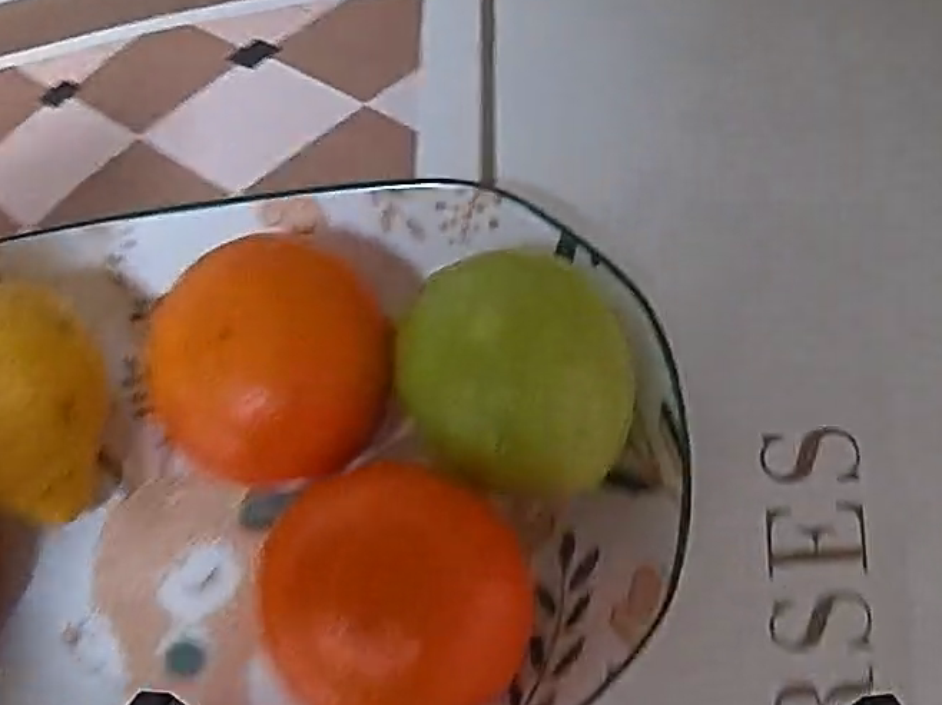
1. Not the length, the width: how wide is the green apple located at (x=514, y=353)? Roughly is fine.
2 inches.
2. What's the camera's distance to the patterned plate?
(A) 3 inches (B) 9 inches (C) 6 inches
(B) 9 inches
